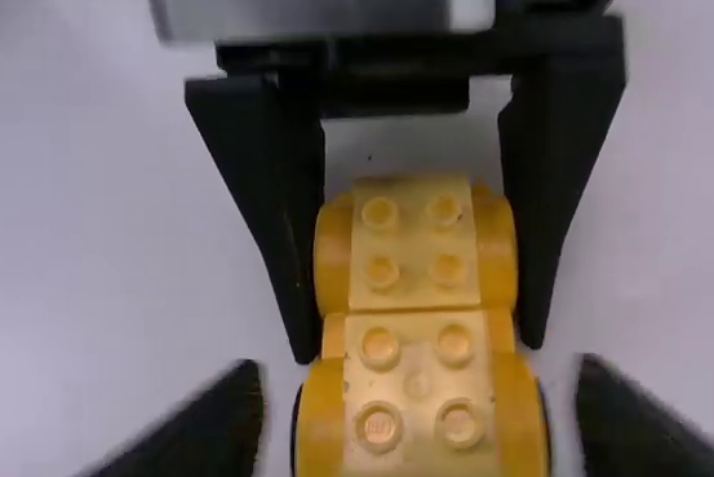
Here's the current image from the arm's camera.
From the viewpoint of this photo, the small studded yellow block is 10.3 cm away.
Getting the TCP in line with the small studded yellow block takes 0.0 cm right and 1.1 cm down.
